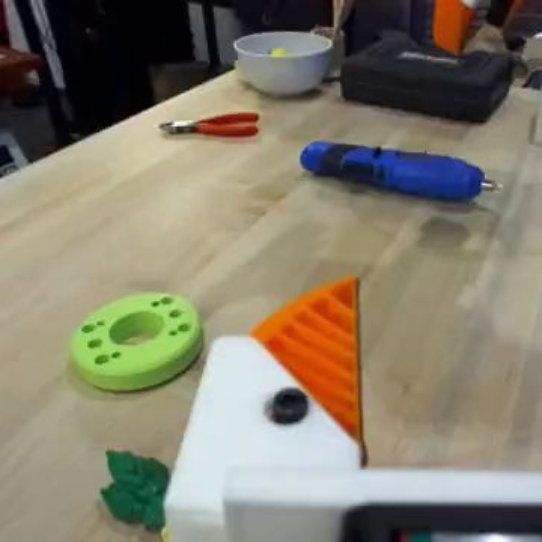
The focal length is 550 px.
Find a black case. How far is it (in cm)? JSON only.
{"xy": [404, 76], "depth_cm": 78.7}
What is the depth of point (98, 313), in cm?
40.8
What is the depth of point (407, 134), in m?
0.75
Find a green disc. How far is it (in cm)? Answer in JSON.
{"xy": [136, 341], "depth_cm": 41.0}
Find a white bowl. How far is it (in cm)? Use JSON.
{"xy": [283, 76], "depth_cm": 81.7}
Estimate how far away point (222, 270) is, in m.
0.49
